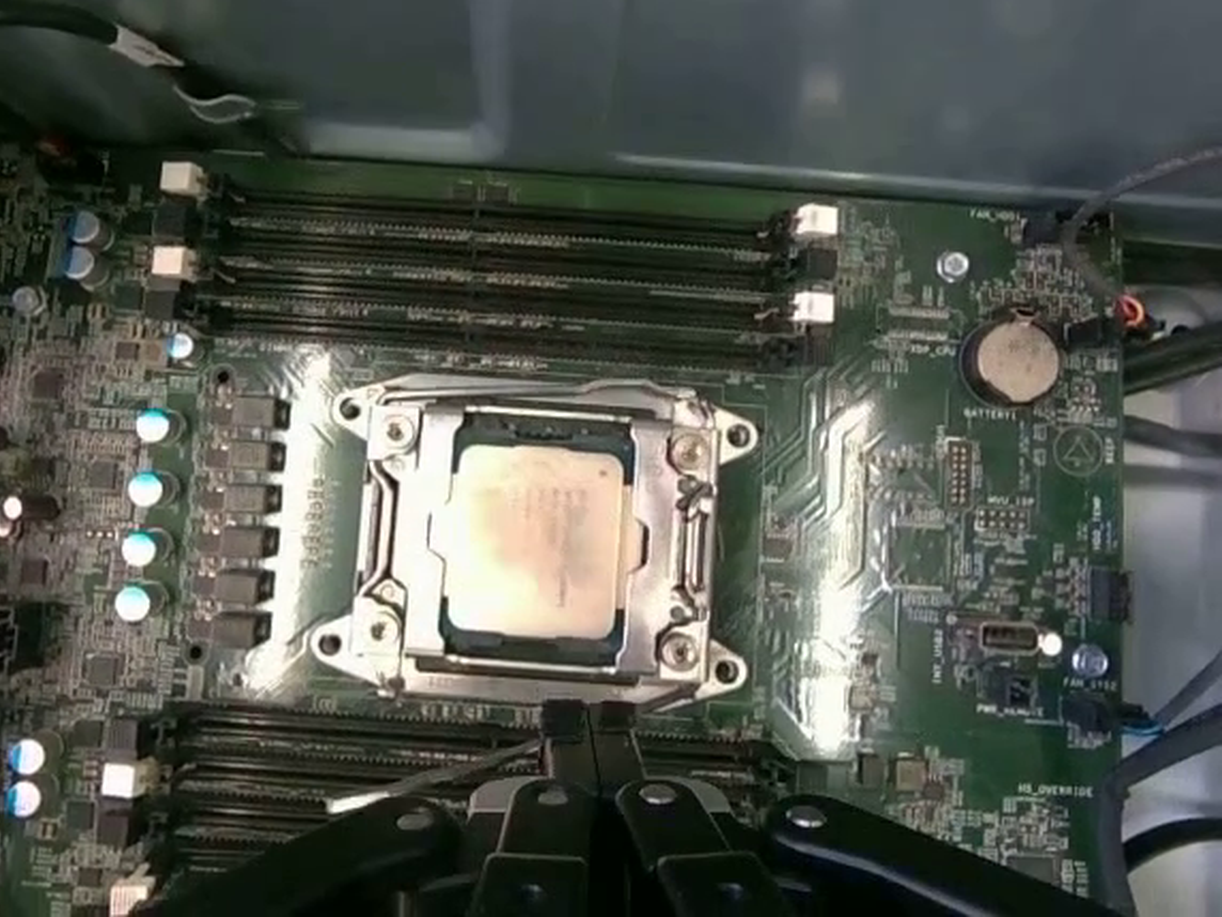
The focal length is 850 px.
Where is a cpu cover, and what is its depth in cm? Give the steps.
Pixel: (665, 511)
Edge pixels: (512, 704), (527, 382)
Size in pixels = √((527 - 512)² + (704 - 382)²) = 322 px
Actual size ≈ 7.6 cm
Distance = focal length × actual size / size in pixels = 850 × 7.6 / 322 = 20.1 cm
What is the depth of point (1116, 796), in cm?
18.7
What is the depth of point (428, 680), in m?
0.198
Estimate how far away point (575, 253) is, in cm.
20.8
